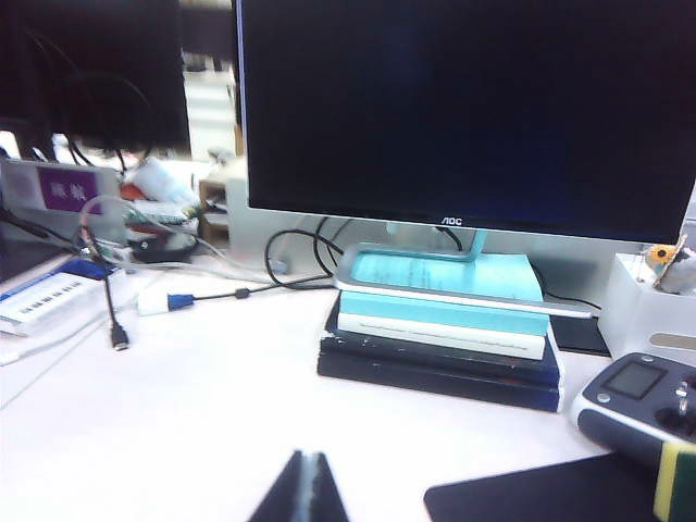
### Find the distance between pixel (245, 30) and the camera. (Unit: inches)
22.1 in.

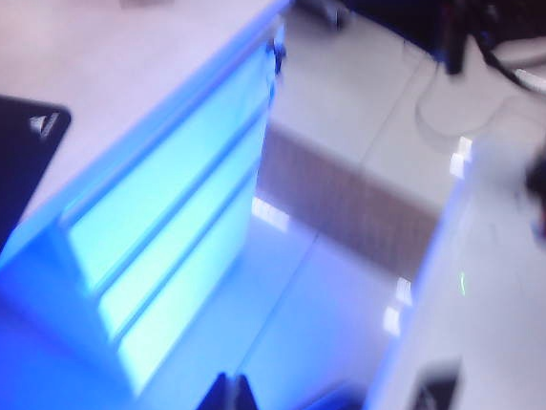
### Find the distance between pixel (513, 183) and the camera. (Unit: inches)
16.9 in.

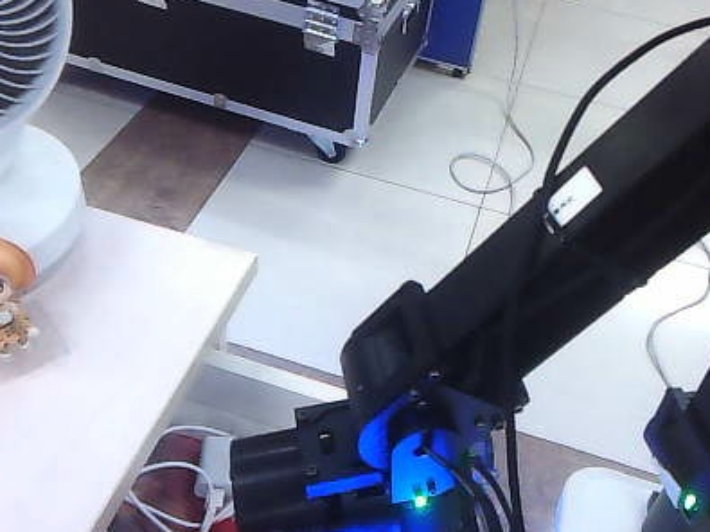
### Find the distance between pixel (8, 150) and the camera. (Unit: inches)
26.5 in.

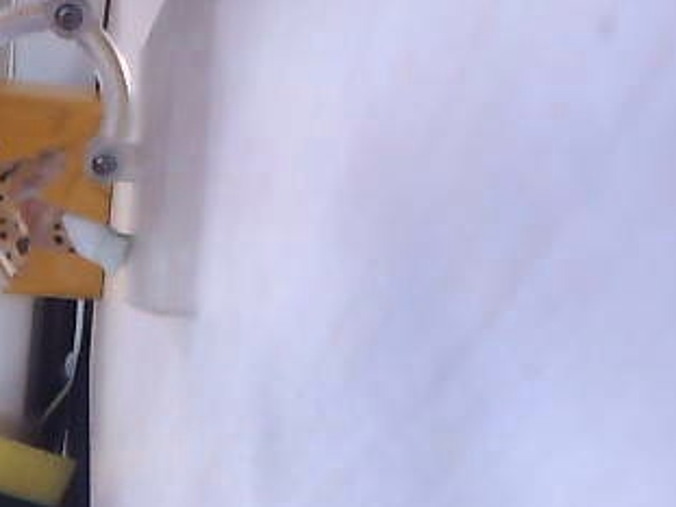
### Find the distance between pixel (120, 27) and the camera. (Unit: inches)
16.1 in.

